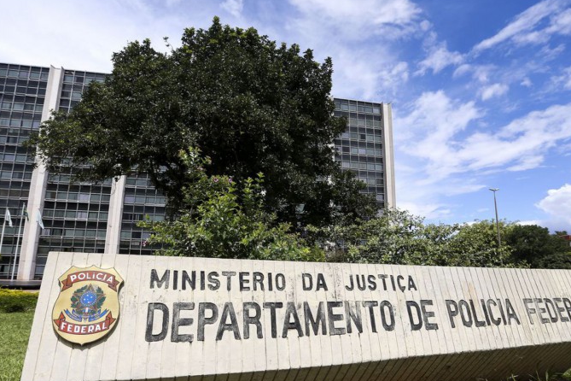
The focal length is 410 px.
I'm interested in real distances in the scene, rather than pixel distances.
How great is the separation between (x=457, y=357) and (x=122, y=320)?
4.16m

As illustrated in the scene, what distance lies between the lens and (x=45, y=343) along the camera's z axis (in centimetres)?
380

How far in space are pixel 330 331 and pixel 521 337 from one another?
9.88 ft

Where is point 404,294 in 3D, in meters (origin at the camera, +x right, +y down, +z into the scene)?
(1.61, 1.40, 5.54)

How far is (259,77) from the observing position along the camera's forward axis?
51.9ft

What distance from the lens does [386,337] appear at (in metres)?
5.04

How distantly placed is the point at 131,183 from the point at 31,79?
55.0 ft

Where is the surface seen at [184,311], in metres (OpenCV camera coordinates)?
(-1.08, 1.30, 4.39)

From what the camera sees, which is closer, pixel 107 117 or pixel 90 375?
pixel 90 375

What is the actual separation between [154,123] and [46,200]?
3846 cm

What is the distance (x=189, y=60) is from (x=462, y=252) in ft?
40.8

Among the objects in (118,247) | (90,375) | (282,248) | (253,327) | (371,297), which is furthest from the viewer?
(118,247)

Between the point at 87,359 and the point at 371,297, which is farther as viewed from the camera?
the point at 371,297

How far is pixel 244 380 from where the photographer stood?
4.26 m

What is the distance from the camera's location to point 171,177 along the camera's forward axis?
54.6 feet

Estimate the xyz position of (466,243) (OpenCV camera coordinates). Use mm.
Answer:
(5140, 1492, 11723)

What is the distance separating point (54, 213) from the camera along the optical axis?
1800 inches

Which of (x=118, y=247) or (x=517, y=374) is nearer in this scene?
(x=517, y=374)

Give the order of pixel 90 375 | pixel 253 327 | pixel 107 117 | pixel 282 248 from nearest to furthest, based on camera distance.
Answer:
pixel 90 375
pixel 253 327
pixel 282 248
pixel 107 117

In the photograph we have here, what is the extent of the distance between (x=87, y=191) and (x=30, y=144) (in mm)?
30516

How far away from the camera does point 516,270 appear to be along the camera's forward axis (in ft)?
22.0

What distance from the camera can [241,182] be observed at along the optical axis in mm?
14889

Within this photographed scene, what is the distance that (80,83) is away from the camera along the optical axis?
4909cm
